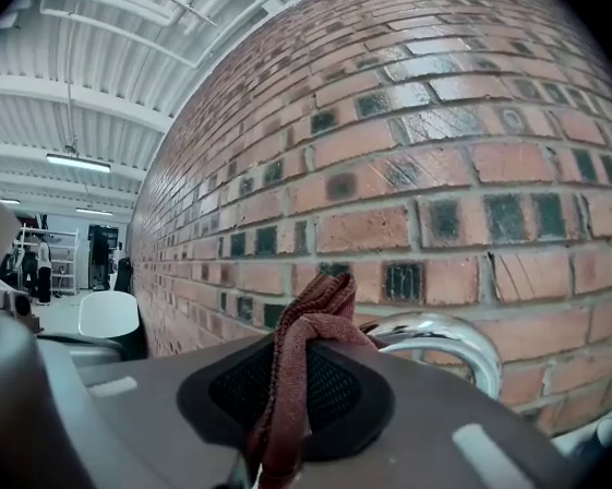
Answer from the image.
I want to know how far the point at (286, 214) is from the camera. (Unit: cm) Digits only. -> 25.0
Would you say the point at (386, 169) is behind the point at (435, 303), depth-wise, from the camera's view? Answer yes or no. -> yes
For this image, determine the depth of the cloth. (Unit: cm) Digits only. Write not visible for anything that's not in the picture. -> 8.3
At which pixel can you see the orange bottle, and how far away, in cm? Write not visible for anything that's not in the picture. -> not visible
